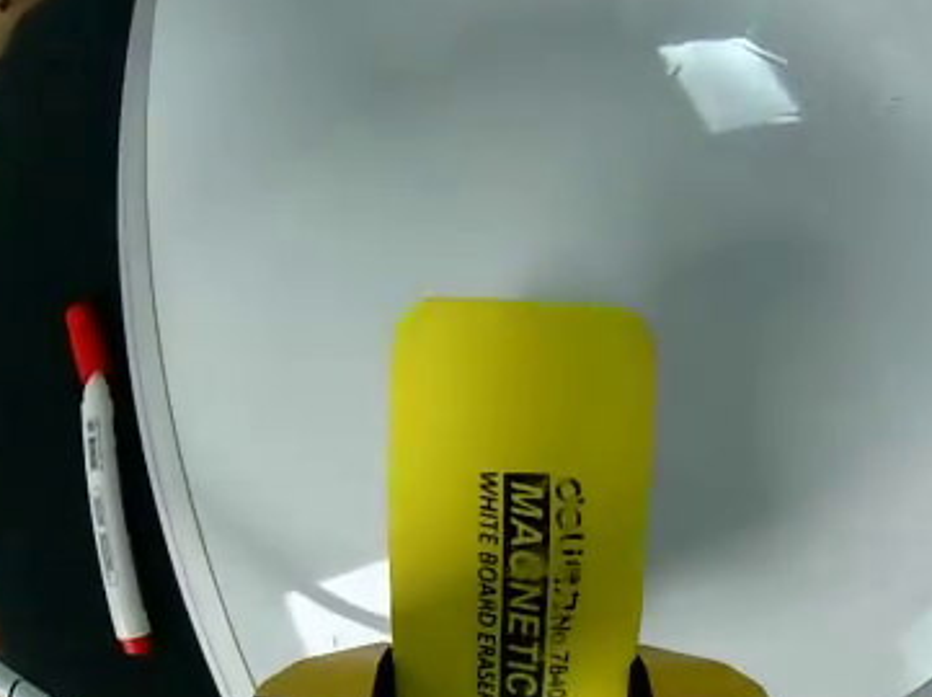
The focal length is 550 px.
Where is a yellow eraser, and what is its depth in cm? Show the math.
Pixel: (525, 398)
Edge pixels: (392, 557), (642, 565)
Apparent size = √((642 − 392)² + (565 − 557)²) = 250 px
Physical size ≈ 4.3 cm
Depth = focal length × physical size / apparent size = 550 × 4.3 / 250 = 9.5 cm
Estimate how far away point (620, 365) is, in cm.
9.2
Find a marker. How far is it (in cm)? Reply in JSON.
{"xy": [127, 613], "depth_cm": 16.7}
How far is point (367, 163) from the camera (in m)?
0.187
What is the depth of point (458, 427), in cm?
8.9
